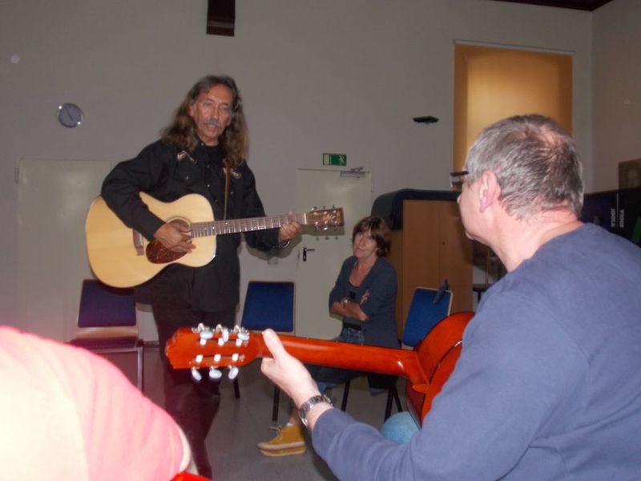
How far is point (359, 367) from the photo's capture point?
1.77m

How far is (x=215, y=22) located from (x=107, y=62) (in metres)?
1.39

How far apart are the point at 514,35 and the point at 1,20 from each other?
672 centimetres

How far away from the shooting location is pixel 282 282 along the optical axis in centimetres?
446

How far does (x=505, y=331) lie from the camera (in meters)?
0.88

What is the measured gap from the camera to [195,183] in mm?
2496

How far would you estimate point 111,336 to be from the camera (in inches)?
174

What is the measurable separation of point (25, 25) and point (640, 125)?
7.75 m

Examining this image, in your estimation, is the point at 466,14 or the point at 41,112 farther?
the point at 466,14

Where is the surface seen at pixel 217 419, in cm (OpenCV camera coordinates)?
(-74, 129, 396)

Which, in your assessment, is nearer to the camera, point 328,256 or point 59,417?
point 59,417

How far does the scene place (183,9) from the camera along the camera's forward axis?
267 inches

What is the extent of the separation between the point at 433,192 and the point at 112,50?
169 inches

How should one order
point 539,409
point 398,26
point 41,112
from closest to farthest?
point 539,409 → point 41,112 → point 398,26

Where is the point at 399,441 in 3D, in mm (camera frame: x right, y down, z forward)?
(301, 765, 2090)

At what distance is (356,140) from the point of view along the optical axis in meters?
7.44

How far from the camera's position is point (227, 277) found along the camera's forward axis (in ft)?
8.03

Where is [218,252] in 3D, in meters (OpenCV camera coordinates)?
(-0.46, 0.05, 2.48)

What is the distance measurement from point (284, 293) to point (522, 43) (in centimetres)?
583

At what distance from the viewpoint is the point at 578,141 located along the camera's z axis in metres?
8.16

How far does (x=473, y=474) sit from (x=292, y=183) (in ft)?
21.2

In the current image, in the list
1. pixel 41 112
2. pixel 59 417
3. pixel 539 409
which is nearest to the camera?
pixel 59 417

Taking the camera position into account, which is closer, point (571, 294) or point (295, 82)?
point (571, 294)
